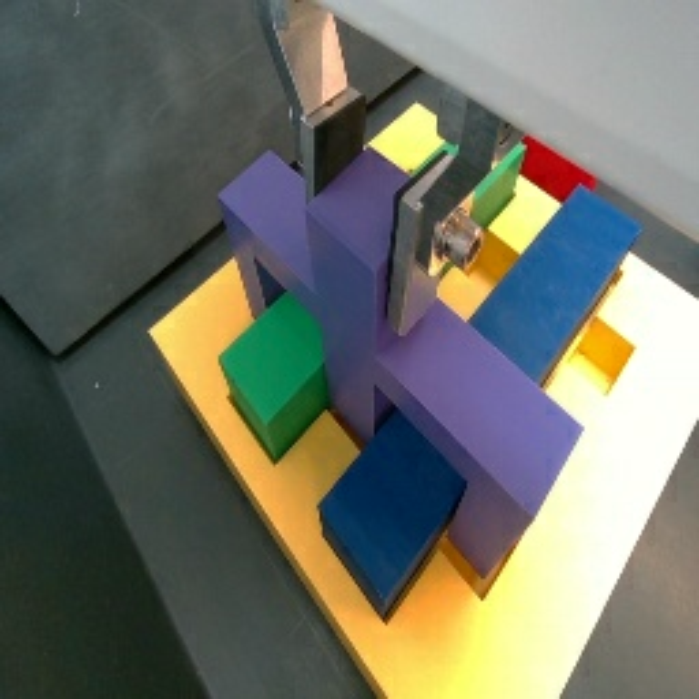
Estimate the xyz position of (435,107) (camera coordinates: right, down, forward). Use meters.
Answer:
(0.091, -0.177, 0.410)

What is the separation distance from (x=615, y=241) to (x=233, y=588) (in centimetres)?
24.4

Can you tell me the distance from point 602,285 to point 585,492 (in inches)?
2.98

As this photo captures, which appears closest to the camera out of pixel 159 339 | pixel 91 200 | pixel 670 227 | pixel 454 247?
pixel 454 247

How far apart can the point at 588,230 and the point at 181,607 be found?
0.863 feet

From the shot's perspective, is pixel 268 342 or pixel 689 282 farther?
pixel 689 282

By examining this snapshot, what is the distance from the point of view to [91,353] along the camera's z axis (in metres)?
0.303

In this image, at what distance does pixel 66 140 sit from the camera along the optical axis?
0.951 ft

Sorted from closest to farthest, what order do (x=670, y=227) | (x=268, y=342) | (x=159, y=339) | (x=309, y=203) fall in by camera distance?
(x=309, y=203)
(x=268, y=342)
(x=159, y=339)
(x=670, y=227)

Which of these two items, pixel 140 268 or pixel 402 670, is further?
pixel 140 268

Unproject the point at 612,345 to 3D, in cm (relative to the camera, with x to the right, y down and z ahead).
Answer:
(14.9, -0.3, 23.3)

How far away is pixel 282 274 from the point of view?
192 millimetres

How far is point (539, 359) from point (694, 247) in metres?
0.230

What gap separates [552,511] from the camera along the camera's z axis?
189 mm

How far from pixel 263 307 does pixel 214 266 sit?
125 mm

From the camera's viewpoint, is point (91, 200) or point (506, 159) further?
point (91, 200)

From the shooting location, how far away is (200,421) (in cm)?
25.3

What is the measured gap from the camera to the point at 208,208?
0.337m

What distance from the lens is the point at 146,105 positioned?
311mm

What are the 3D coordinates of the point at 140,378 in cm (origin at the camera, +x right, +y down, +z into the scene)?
(-13.8, 1.3, 29.2)

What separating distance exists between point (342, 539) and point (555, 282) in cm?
14.0

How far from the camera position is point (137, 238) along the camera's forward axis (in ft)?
1.030

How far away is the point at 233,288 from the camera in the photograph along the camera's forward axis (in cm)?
25.2
